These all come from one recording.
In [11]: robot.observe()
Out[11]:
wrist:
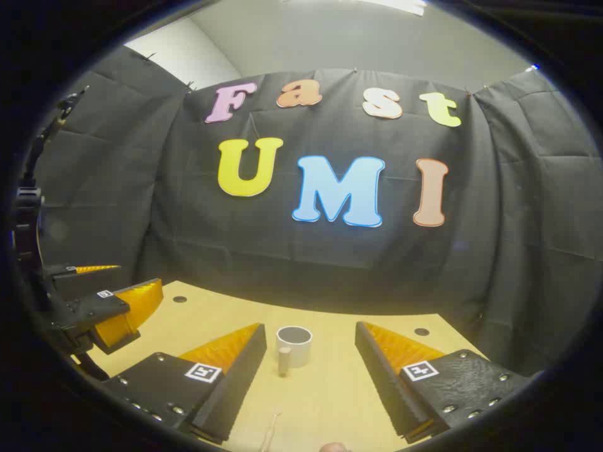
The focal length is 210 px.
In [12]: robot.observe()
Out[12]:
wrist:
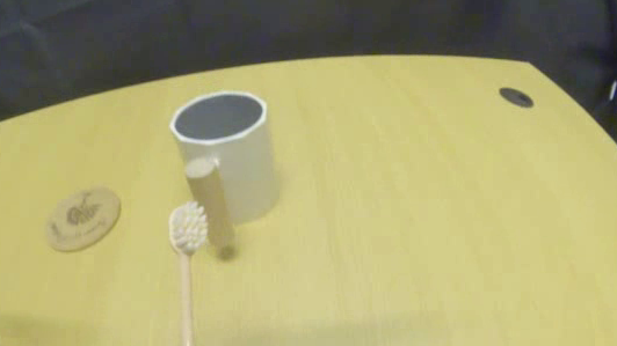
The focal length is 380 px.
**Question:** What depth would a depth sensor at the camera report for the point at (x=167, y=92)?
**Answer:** 54.1 cm

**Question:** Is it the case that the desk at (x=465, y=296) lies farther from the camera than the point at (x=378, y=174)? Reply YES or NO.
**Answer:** NO

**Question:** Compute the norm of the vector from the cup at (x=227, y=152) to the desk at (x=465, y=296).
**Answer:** 22.3 cm

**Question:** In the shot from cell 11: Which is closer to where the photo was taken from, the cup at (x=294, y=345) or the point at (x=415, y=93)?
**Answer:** The cup at (x=294, y=345)

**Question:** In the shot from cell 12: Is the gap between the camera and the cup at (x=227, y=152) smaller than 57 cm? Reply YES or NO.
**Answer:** YES

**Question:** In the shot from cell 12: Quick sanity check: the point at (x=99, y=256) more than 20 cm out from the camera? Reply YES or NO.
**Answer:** YES

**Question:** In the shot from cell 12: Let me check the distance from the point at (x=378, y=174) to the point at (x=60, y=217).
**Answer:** 33.6 cm

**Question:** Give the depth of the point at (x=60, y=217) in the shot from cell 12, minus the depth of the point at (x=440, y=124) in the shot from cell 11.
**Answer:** -35.9 cm

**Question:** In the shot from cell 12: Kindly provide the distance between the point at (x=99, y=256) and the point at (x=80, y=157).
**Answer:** 20.1 cm

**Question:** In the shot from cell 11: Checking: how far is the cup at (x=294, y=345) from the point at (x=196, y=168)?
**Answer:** 93.6 cm

